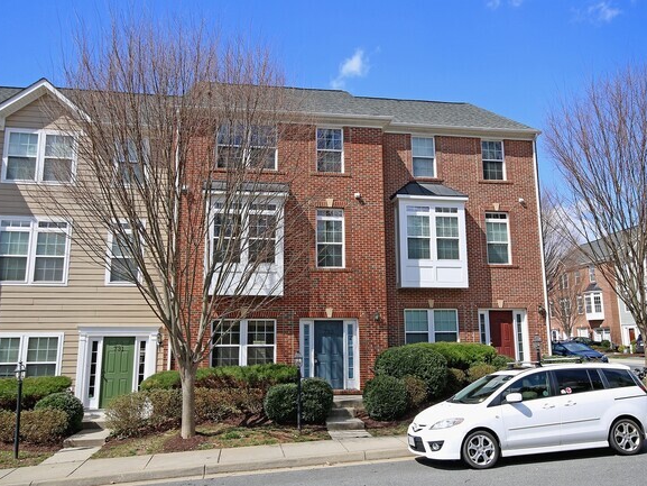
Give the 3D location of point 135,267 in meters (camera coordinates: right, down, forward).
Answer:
(-5.30, 0.69, 14.57)

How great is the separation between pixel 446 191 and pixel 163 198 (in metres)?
9.95

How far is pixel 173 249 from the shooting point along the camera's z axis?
10474 mm

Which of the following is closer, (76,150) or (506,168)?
(76,150)

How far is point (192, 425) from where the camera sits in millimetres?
10830

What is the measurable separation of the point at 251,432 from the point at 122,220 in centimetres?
702

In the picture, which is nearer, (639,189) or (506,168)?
(639,189)

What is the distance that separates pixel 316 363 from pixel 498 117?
11.4 meters

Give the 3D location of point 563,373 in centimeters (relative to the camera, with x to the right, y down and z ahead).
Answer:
(423, 229, 902)

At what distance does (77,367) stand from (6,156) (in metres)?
6.46

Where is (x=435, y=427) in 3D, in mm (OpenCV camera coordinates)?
(1853, 3036, 8482)

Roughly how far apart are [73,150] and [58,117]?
7.21ft

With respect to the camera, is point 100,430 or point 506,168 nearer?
point 100,430

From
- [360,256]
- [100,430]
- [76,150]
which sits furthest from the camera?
[360,256]

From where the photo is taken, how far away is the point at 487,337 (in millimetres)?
16863

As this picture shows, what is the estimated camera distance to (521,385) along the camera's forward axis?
8.86 metres

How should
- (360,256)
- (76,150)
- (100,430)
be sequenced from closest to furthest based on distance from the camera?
(76,150) < (100,430) < (360,256)

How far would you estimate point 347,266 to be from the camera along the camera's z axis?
15757mm

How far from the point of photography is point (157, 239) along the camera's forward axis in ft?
33.5

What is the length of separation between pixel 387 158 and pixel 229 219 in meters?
7.83

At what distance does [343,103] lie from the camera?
59.4 feet

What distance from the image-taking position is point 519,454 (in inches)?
330

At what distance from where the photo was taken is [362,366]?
15.2 meters
